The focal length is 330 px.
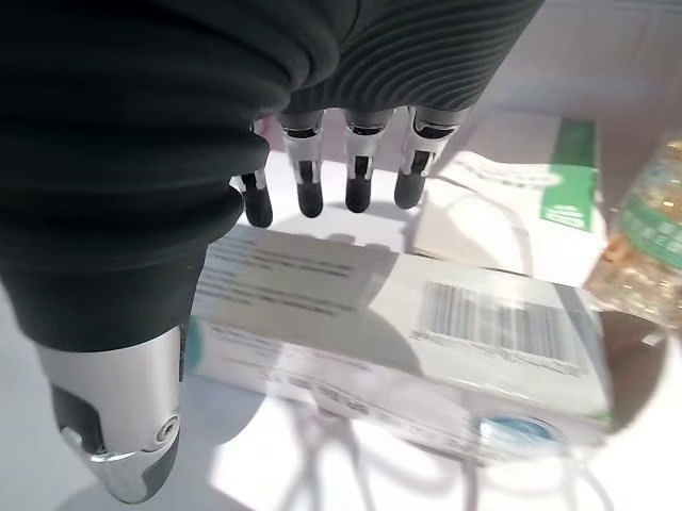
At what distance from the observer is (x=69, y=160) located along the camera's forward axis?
0.038m

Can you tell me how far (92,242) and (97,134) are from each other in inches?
0.54

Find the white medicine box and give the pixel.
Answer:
[394,319]

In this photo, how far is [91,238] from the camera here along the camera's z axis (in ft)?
0.140

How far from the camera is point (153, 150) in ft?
0.134

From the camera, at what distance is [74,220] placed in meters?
0.042

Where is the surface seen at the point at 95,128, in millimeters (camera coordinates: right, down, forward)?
(-28, -15, 38)

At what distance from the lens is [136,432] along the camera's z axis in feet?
0.208

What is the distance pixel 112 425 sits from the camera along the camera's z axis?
6.1 centimetres

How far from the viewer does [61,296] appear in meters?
0.046

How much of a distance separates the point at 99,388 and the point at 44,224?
0.030 meters

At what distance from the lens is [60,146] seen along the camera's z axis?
0.037m

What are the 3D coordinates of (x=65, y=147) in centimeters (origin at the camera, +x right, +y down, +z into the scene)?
(-3.1, -1.3, 3.7)
